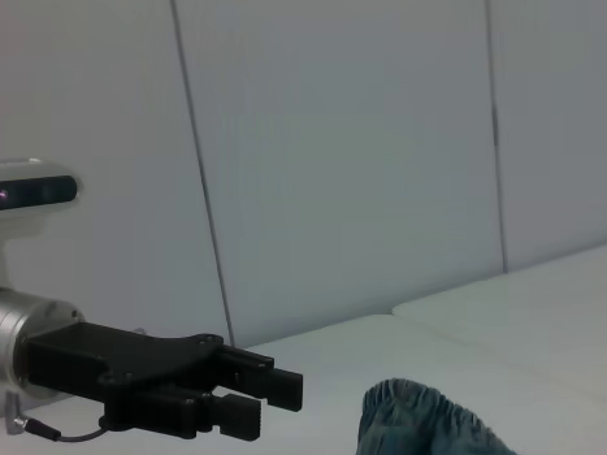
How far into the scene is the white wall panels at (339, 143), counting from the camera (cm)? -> I'd say 91.9 cm.
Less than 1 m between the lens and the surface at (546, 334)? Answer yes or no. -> yes
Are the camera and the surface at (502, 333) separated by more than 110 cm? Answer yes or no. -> no
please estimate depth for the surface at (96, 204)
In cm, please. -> 82.6 cm from the camera.
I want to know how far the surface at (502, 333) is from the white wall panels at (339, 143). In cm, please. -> approx 28.4 cm
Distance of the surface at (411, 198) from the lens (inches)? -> It's 38.2 in away.
